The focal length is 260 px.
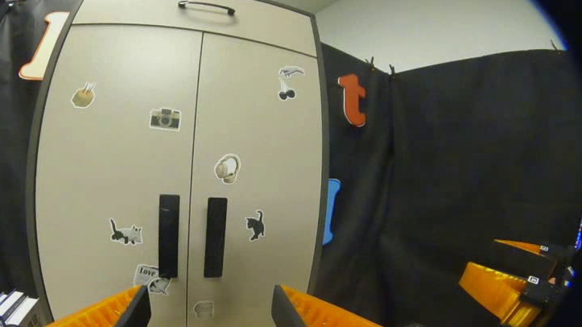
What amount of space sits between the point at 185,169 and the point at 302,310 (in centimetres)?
31.6

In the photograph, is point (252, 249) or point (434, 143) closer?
point (252, 249)

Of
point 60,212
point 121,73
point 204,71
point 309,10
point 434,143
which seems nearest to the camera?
point 60,212

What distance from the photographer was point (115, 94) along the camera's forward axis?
1.033 ft

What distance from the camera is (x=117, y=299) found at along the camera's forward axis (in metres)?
0.10

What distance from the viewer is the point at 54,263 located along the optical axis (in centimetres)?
23.9

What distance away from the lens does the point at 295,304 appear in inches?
4.96

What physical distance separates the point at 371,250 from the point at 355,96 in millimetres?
765

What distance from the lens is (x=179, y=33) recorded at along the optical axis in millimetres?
375

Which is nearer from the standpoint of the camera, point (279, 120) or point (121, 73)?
point (121, 73)

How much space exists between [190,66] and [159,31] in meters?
0.10

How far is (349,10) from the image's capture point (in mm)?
1953

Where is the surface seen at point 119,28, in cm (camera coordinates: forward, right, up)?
(31.7, -27.1, 28.0)

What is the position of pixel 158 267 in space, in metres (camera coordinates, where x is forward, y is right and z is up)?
(0.336, -0.200, -0.190)

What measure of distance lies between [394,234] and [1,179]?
1453 millimetres

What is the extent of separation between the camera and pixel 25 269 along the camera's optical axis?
14.92 inches

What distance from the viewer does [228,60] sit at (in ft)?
1.37

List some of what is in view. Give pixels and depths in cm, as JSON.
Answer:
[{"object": "cabinet", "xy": [179, 180], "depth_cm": 36.6}]
